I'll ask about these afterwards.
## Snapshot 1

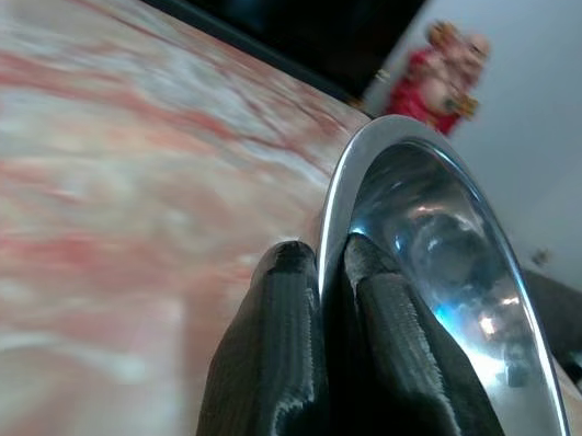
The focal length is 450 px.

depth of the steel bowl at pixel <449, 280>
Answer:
Approximately 19.8 cm.
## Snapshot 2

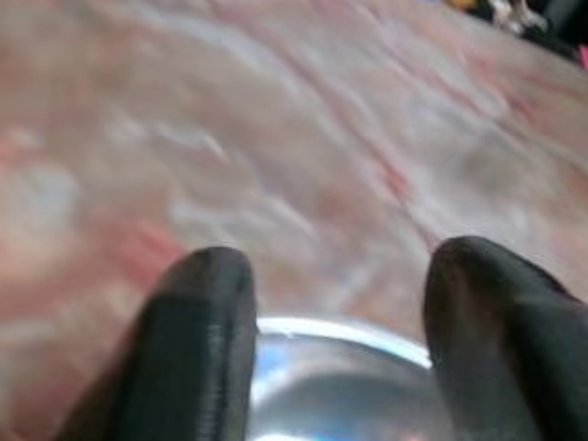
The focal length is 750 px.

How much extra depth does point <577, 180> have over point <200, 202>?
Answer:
Depth difference is 26.7 cm.
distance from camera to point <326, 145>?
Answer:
About 44.7 cm.
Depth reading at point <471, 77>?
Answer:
Close to 71.9 cm.
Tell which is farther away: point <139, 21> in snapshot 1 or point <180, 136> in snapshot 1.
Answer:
Point <139, 21> in snapshot 1, by depth.
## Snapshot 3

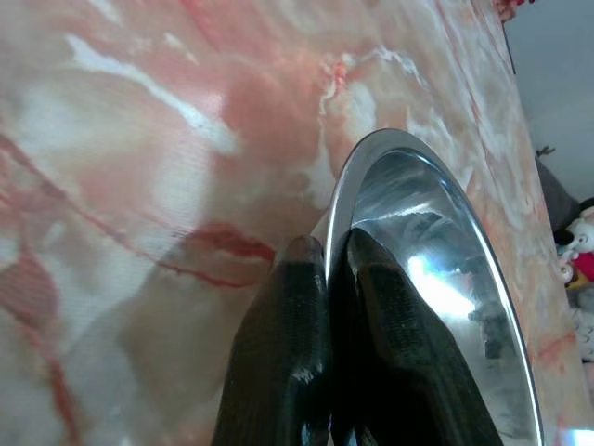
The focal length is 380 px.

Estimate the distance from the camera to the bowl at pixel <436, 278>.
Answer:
19.9 cm from the camera.
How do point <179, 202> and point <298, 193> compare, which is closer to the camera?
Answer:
It's point <179, 202>.
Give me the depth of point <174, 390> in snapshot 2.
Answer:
Looks like 6.5 cm.
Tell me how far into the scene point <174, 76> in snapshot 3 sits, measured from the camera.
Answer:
Estimated at 15.5 cm.
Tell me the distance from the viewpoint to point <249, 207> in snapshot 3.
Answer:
Approximately 16.2 cm.
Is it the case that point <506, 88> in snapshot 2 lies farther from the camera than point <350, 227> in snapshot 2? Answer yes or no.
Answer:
yes
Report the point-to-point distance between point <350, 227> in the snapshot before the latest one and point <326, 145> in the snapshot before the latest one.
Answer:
Roughly 8.5 cm in a straight line.
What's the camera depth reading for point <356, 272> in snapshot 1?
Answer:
8.1 cm, roughly.
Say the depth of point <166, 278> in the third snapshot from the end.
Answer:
It's about 27.8 cm away.
